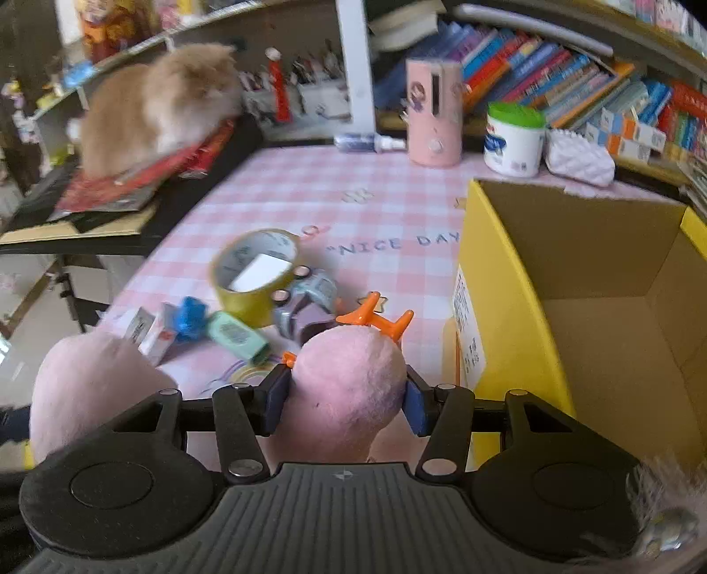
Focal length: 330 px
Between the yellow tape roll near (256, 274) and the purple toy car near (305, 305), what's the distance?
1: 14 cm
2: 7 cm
2
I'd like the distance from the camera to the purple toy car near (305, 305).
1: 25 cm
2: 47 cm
1
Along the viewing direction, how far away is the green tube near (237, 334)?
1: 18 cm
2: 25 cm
2
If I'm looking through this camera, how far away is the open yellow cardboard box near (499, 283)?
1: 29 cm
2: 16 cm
2
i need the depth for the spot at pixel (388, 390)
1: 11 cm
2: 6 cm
1
